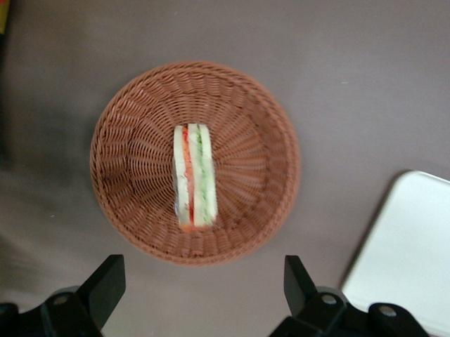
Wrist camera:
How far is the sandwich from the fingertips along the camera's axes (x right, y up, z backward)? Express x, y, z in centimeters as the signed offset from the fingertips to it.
-2.9, 4.8, -18.4

